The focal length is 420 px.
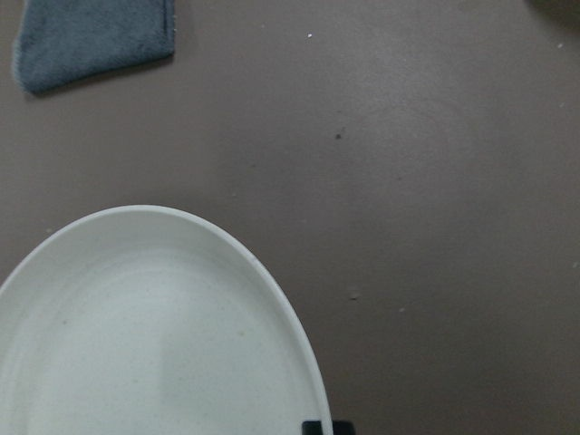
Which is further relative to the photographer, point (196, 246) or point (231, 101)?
point (231, 101)

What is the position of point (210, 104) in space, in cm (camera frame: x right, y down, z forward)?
(-5.2, -7.2, 27.2)

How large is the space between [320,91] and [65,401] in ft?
0.722

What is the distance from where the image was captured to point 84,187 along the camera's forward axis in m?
0.277

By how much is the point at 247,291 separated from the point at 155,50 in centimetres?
18.4

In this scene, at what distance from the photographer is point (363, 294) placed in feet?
0.724

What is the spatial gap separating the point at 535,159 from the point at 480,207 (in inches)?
1.51

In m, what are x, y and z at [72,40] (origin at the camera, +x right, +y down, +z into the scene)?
(-0.158, -0.127, 0.302)

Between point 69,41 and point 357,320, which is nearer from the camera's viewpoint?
point 357,320

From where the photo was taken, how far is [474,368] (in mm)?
201

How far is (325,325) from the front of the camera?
0.724 feet

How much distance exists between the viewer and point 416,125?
0.781 feet

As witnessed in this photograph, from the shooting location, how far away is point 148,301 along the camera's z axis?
0.685 feet

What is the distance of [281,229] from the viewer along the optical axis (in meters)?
0.240

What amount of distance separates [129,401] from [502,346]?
0.599 ft

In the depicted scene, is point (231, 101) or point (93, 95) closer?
point (231, 101)

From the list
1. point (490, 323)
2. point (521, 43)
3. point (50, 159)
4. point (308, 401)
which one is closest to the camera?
point (308, 401)

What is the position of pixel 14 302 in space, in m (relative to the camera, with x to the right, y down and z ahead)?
(-0.137, 0.043, 0.208)

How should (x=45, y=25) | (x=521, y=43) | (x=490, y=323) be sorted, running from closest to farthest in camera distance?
(x=490, y=323), (x=521, y=43), (x=45, y=25)

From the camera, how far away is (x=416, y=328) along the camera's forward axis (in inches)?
8.31

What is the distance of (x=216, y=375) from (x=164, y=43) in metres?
0.216

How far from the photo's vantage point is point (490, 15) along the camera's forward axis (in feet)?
0.806

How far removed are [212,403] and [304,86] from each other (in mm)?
185
